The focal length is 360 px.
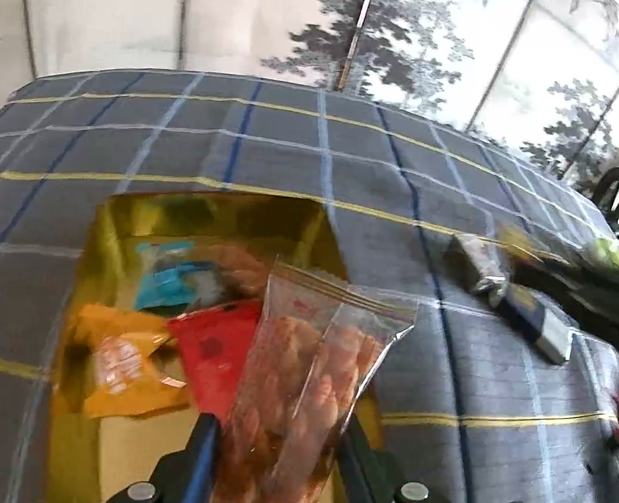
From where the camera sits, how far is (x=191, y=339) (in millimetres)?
211

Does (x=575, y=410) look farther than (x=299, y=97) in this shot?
No

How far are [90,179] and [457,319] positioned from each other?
39.0 centimetres

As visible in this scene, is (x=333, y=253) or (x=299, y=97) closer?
(x=333, y=253)

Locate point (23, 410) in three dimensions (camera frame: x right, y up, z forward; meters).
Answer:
(-0.189, -0.095, 0.165)

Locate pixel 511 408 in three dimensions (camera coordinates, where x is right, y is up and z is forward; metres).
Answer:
(0.181, -0.126, 0.257)

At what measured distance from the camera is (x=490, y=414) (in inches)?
9.77

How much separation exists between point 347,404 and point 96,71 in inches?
28.02

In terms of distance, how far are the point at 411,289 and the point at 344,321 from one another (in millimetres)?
216

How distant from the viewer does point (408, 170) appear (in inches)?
18.45

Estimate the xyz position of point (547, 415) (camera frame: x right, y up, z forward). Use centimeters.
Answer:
(23.3, -14.0, 26.2)

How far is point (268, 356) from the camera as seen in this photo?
0.109m

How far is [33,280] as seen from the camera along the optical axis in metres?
0.232

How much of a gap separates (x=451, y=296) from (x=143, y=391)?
0.277 meters

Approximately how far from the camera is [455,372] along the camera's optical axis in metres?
0.267

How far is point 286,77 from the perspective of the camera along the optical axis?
39.85 inches

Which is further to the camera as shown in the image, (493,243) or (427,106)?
(427,106)

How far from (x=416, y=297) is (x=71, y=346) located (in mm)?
273

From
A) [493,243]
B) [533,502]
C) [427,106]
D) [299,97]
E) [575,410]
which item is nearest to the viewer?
[533,502]

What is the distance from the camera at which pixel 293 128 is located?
472 mm

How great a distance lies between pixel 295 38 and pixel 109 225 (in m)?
0.911

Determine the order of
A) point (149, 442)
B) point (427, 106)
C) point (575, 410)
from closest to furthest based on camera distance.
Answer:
point (149, 442)
point (575, 410)
point (427, 106)

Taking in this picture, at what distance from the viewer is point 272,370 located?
10.6 cm
